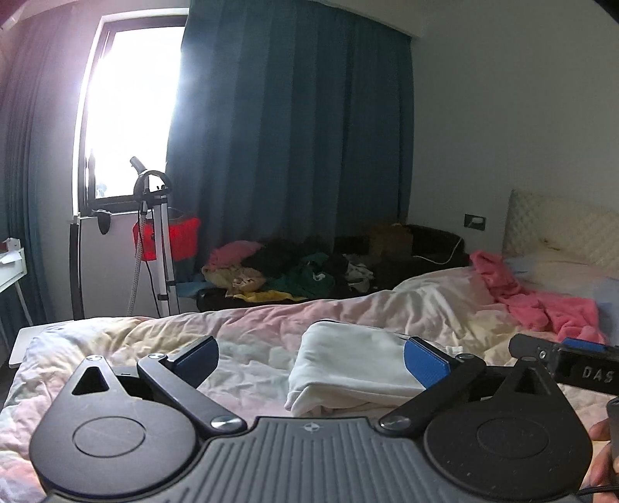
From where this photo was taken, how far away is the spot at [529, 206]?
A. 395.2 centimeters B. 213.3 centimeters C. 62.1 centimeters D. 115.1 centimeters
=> D
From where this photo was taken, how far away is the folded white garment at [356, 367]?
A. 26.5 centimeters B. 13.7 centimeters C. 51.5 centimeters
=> C
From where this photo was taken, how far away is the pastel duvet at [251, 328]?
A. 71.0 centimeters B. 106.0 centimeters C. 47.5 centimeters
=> A
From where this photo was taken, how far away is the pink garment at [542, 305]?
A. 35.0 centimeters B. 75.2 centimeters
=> B
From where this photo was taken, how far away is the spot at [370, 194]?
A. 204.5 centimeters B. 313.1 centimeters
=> A
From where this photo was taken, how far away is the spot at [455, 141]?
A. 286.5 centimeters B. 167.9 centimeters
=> B
